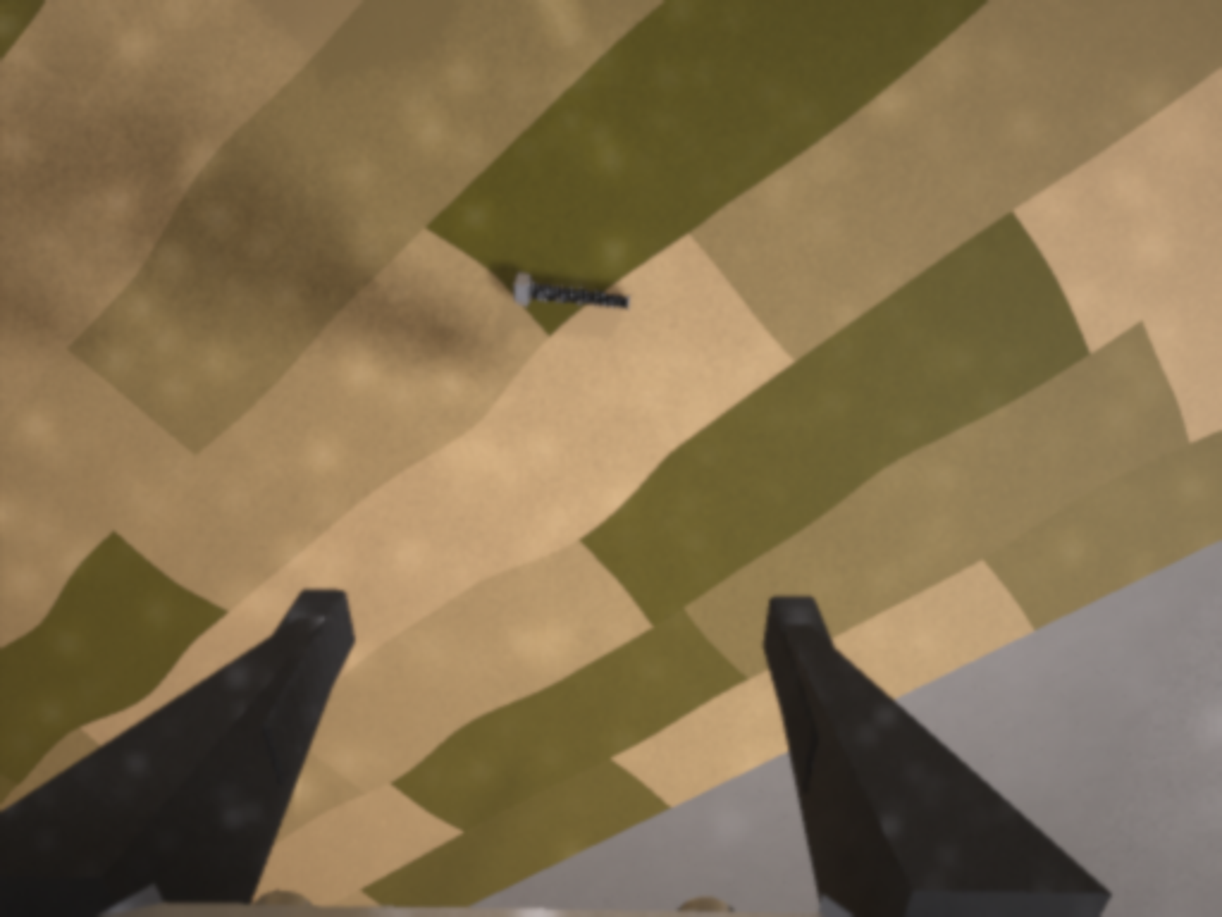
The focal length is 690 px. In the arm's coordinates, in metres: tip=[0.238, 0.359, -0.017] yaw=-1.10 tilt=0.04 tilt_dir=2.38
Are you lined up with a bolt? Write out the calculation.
Bolt: at (557, 294)
Going straight down, the gripper lands at: (585, 457)
Gap right in the image ≈ -0.006 m
Gap up in the image ≈ 0.043 m
Image right, in the arm's axes = (cos(yaw), sin(yaw)) = (cos(-1.10), sin(-1.10)) = (0.454, -0.891)
Image up, in the arm's axes = (-sin(yaw), cos(yaw)) = (0.891, 0.454)
Move = gap right × image right + gap up × image up = -0.006 × (0.454, -0.891) + 0.043 × (0.891, 0.454) = (0.036, 0.025) m
Goal = tip + move = (0.238, 0.359) + (0.036, 0.025) = (0.274, 0.384) m
Length of the move = √(0.036² + 0.025²) = 0.044 m
Lined up (within 0.02 m)? 0.044 ≥ 0.02, so no
